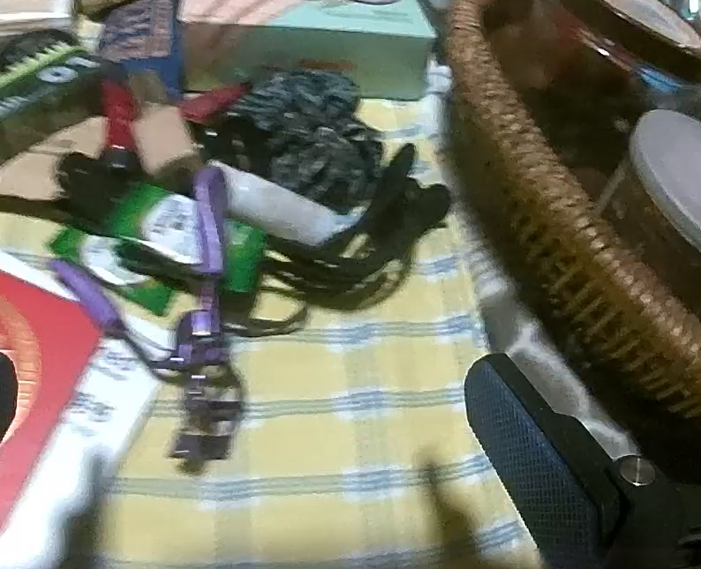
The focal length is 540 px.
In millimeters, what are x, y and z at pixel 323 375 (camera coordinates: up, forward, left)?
(-33, 199, 9)

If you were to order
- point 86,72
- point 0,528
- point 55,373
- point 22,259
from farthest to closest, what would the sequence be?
point 86,72 > point 22,259 > point 55,373 > point 0,528

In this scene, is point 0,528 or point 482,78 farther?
point 482,78

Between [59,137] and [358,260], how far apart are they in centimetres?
14.8

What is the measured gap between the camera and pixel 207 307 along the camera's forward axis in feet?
0.600

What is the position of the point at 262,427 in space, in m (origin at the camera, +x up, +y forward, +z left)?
(-0.050, 0.183, 0.029)

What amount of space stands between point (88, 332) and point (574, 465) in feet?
0.547

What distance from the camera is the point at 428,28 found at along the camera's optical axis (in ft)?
0.900

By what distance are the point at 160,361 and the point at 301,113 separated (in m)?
0.126

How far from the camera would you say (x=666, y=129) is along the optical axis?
7.67 inches

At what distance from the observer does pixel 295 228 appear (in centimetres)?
21.7

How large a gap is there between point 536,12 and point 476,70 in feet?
0.194

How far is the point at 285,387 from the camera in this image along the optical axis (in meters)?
0.193

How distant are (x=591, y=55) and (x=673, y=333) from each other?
0.125 meters

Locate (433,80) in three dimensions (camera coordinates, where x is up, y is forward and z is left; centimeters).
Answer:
(11.9, 30.7, -5.3)

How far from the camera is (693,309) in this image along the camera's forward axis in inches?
7.08

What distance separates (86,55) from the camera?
0.237 meters

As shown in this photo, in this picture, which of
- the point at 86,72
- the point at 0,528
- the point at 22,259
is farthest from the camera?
the point at 86,72

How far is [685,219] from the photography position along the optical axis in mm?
168

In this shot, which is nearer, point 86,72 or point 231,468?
point 231,468

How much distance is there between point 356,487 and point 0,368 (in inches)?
4.84

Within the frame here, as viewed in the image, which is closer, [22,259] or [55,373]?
[55,373]

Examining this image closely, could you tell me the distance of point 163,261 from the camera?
188 millimetres
